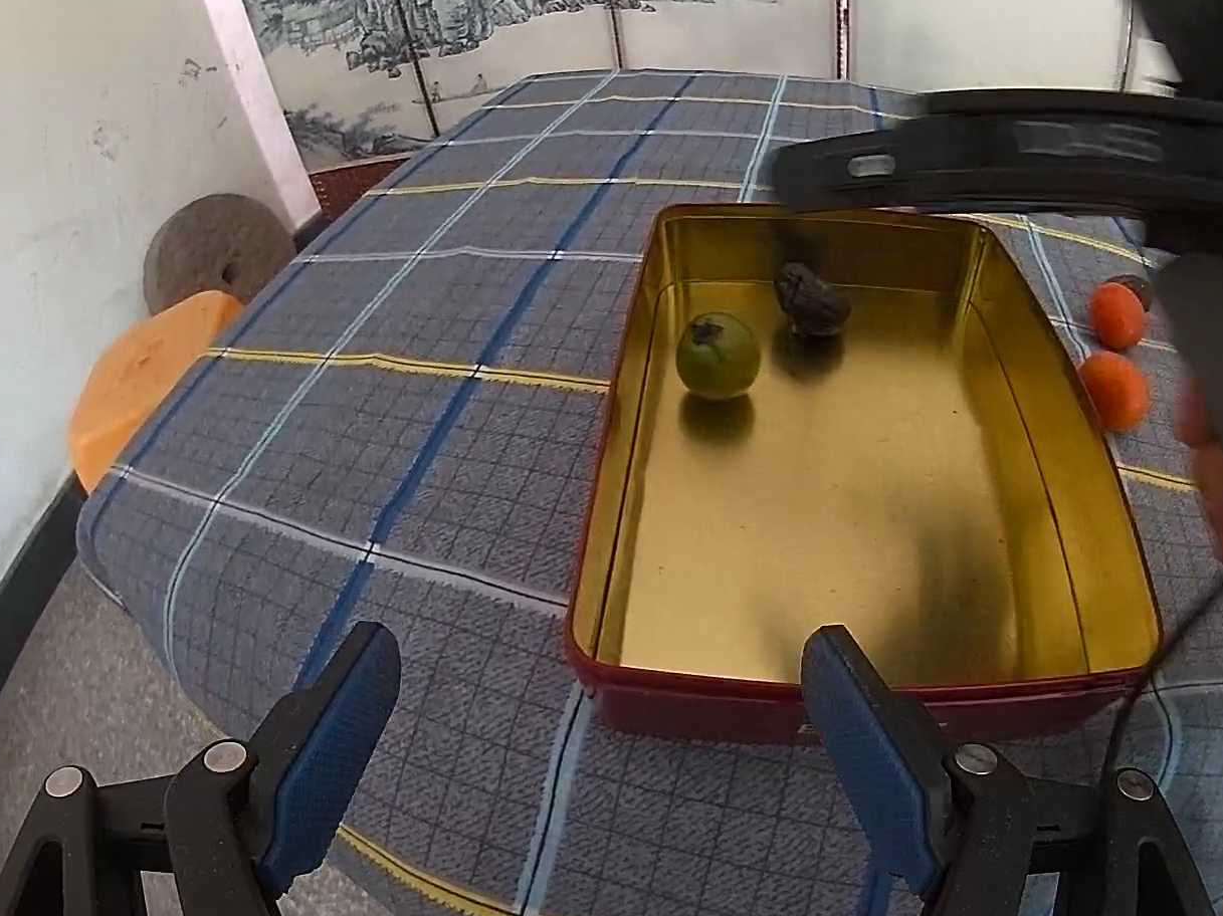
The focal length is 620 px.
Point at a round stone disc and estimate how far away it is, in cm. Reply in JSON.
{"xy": [209, 256], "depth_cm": 127.9}
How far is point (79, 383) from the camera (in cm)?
108.9
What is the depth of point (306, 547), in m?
0.243
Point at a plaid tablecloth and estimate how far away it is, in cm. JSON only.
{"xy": [445, 347], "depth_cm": 31.8}
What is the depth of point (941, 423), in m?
0.235
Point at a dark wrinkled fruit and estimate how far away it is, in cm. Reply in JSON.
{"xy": [812, 298], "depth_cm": 25.6}
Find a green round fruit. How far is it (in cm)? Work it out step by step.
Pixel: (717, 354)
Opposite edges: (718, 311), (718, 402)
Apparent size = 402 − 311 = 91 px
Real size ≈ 3.7 cm
Depth = focal length × real size / apparent size = 620 × 3.7 / 91 = 25.2 cm
